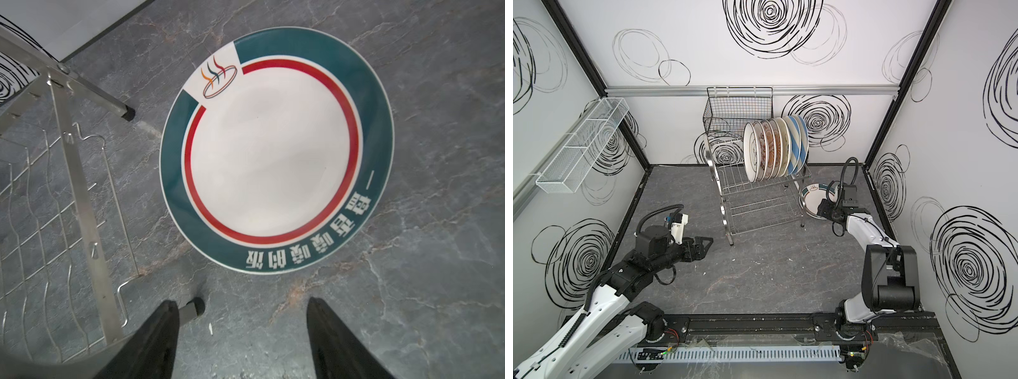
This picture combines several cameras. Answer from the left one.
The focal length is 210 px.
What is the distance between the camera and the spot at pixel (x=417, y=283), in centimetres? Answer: About 15.5 centimetres.
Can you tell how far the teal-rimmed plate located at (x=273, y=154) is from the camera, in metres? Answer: 0.191 metres or so.
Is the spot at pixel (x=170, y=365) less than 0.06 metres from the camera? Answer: No.
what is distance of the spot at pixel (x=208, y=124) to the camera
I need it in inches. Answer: Around 8.4 inches.
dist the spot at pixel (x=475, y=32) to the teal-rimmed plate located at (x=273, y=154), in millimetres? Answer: Estimated: 170 millimetres.
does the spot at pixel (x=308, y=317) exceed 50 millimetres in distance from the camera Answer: Yes.
